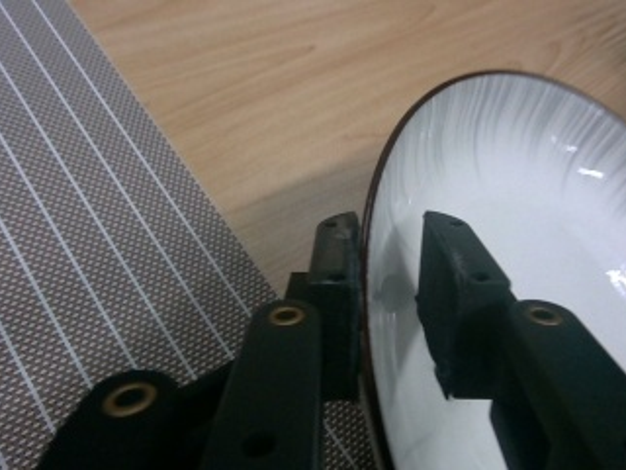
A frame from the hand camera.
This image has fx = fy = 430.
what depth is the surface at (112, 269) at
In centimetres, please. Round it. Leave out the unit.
15
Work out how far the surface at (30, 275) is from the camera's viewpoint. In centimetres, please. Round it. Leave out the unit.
15
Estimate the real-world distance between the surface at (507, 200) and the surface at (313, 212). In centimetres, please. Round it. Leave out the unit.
8
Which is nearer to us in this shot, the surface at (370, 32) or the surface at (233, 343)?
surface at (233, 343)
